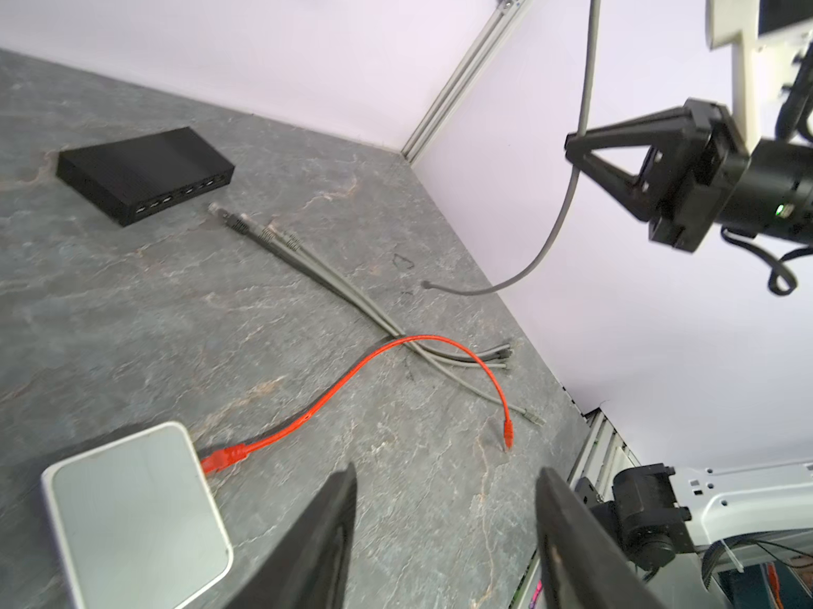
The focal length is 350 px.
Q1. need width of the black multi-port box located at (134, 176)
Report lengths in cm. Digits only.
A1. 8.0

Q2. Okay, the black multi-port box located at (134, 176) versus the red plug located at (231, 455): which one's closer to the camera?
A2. red plug

